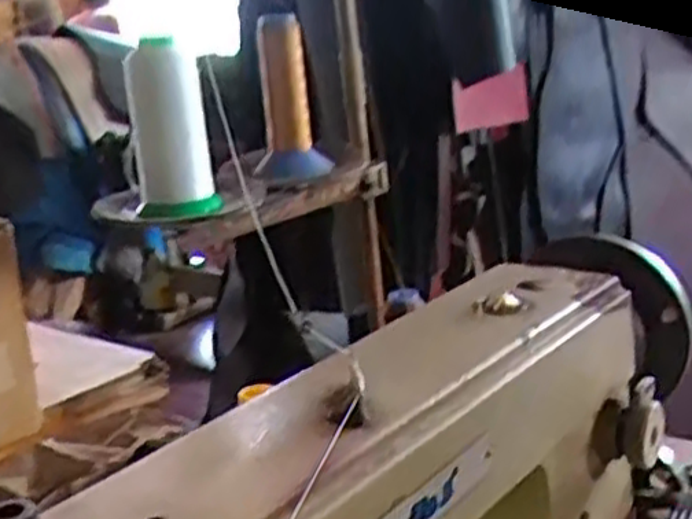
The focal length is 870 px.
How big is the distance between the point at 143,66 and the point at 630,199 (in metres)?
0.854

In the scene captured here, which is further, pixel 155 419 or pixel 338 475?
pixel 155 419

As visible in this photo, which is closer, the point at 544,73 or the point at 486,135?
the point at 486,135

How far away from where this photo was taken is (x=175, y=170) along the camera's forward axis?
63.5cm

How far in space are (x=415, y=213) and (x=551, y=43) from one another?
295 mm

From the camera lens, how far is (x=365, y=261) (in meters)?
0.893

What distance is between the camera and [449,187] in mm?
1057

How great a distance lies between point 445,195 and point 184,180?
486mm

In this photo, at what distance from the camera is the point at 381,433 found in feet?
1.154

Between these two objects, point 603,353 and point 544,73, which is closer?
point 603,353

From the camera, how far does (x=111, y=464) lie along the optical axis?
5.372ft

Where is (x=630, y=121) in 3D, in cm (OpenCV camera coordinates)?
(36.9, -17.9, 112.6)

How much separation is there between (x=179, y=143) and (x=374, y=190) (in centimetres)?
26.5

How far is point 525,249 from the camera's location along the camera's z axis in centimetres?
112.0

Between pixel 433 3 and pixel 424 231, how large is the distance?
0.274 m

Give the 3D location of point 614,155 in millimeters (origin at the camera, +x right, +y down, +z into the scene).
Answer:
(360, -139, 1167)

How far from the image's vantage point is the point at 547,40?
1.137 m

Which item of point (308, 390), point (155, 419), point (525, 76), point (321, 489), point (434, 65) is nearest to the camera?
point (321, 489)

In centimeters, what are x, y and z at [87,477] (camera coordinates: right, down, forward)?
(-50.8, 42.7, 170.4)

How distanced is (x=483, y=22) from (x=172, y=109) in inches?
20.24

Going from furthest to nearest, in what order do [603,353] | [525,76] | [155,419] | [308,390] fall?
[155,419], [525,76], [603,353], [308,390]

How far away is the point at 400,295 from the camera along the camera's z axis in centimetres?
84.1

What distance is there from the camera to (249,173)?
0.754 m
